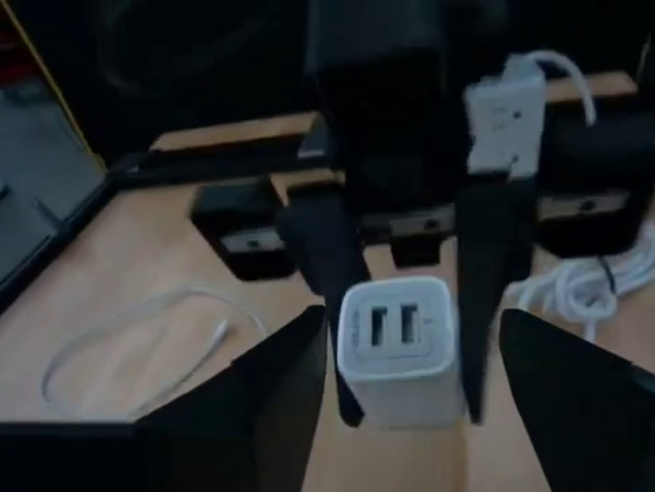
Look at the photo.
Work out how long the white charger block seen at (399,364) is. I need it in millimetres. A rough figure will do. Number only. 45
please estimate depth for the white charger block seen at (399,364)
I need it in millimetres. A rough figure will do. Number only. 116
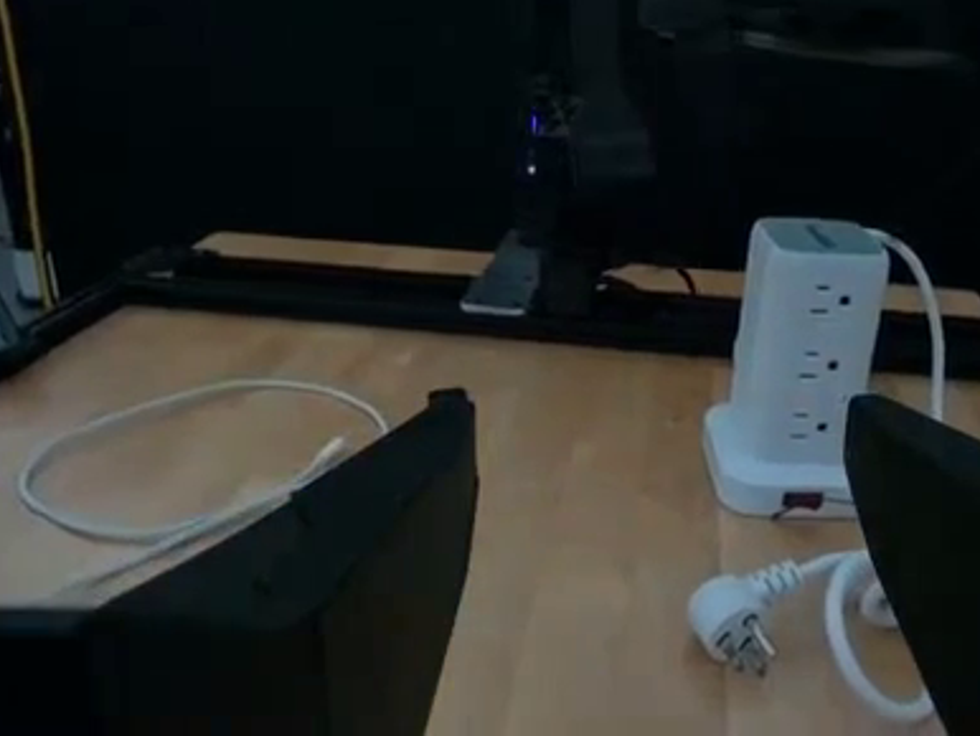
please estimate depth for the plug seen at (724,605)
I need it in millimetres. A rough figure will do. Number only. 345
